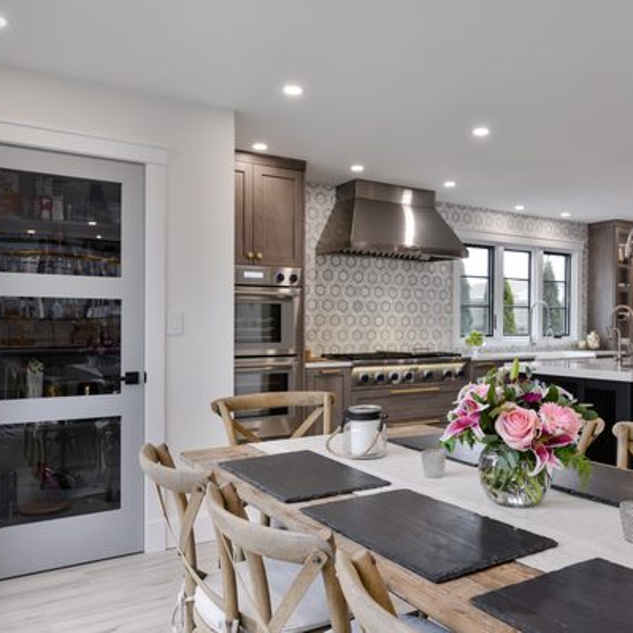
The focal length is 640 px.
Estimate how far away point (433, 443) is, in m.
2.238
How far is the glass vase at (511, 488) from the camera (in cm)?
150.9
